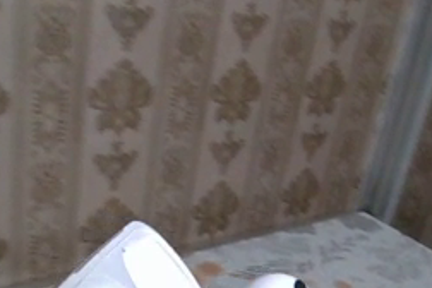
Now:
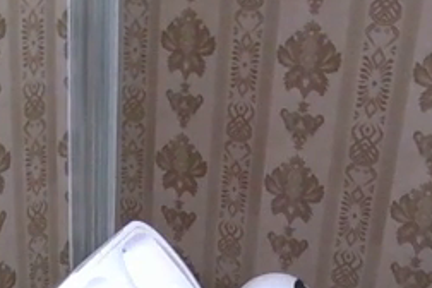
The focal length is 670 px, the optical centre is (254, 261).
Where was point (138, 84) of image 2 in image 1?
out of view
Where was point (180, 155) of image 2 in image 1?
out of view
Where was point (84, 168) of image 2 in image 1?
[397, 108]
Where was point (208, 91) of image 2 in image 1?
out of view
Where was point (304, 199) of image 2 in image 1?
out of view
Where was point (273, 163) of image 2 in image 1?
out of view
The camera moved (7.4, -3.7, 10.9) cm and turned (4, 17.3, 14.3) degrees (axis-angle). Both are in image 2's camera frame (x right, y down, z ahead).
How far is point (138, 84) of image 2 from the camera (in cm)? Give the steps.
Same point in image 1: out of view, so can't triangulate
Depth ≈ 76.2 cm
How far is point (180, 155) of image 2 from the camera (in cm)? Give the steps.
Same point in image 1: out of view, so can't triangulate
Depth ≈ 76.3 cm
